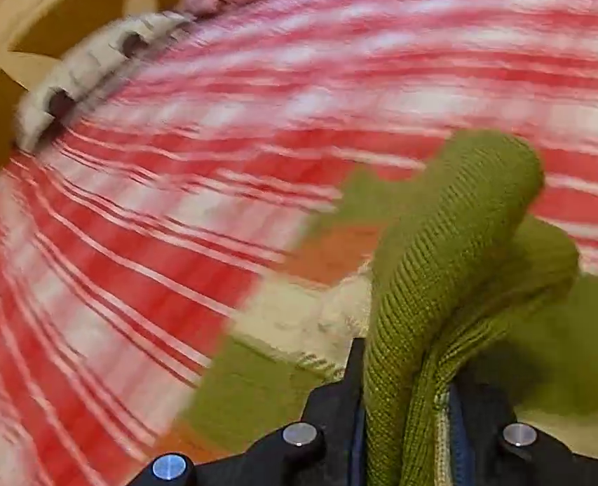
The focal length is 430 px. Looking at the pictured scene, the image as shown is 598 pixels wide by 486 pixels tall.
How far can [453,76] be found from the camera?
1.255 feet

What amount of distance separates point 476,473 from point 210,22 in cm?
135.5

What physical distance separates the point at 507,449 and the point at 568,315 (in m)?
0.14

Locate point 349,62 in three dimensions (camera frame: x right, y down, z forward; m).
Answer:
(0.056, -0.230, 0.516)

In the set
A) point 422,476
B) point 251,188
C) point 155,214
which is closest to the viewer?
point 422,476

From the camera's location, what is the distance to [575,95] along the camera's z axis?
0.30 m

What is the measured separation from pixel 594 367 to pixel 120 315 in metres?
0.36

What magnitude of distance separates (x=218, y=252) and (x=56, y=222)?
410 mm

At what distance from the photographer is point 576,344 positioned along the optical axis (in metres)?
0.16

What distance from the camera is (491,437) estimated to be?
0.237ft

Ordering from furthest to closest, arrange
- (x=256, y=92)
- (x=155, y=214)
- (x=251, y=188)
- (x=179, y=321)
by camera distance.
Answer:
(x=256, y=92) → (x=155, y=214) → (x=251, y=188) → (x=179, y=321)

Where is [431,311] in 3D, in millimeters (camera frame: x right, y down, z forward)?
(29, 15, 90)

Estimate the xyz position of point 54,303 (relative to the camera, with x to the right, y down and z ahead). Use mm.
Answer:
(-291, 68, 442)

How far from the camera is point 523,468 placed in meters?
0.06

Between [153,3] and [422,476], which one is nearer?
[422,476]

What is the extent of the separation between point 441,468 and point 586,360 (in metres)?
0.12

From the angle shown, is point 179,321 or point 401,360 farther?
point 179,321

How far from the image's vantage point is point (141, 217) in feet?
1.55

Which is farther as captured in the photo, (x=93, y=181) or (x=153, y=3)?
(x=153, y=3)

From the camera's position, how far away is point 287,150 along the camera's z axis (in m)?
0.41

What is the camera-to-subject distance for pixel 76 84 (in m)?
1.02

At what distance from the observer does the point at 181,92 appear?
0.75 metres

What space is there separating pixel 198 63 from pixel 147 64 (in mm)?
374
